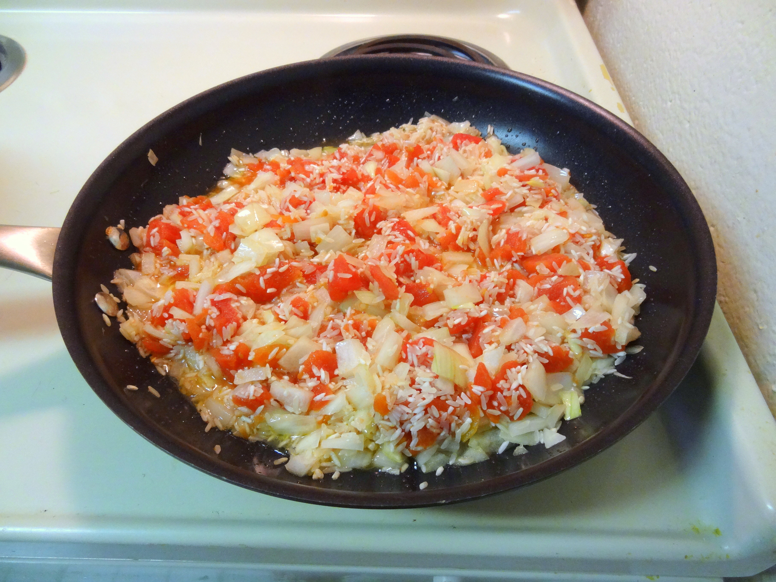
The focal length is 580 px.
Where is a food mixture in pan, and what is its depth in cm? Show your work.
Location: (384, 298)
Edges: (97, 298), (644, 298)
Size in the image = 644 - 97 = 547 px
Real size ≈ 25.5 cm
Depth = focal length · real size / size in the image = 580 · 25.5 / 547 = 27.0 cm
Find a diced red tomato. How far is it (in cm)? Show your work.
Location: (256, 286)
Edges: (214, 293), (301, 273)
Size in the image = √((301 - 214)² + (293 - 273)²) = 89 px
Real size ≈ 4.3 cm
Depth = focal length · real size / size in the image = 580 · 4.3 / 89 = 28.0 cm
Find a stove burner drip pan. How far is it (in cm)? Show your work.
Location: (419, 48)
Edges: (324, 54), (506, 63)
Size in the image = √((506 - 324)² + (63 - 54)²) = 182 px
Real size ≈ 12.7 cm
Depth = focal length · real size / size in the image = 580 · 12.7 / 182 = 40.5 cm
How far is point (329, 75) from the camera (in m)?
0.34
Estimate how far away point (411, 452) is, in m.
0.24
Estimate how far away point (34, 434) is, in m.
0.25
